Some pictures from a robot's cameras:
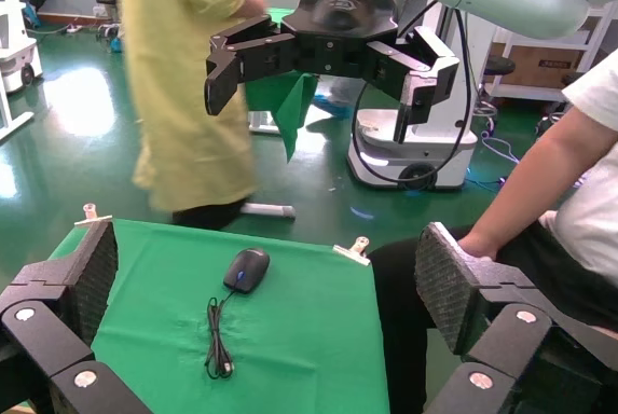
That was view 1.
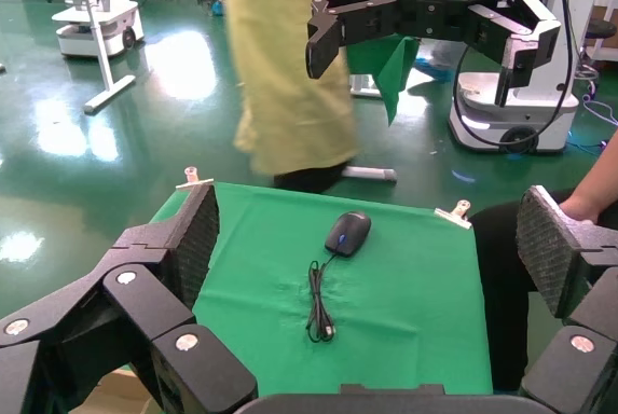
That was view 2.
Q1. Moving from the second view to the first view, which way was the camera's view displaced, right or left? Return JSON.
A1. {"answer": "right"}

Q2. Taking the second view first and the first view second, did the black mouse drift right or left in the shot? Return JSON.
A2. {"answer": "left"}

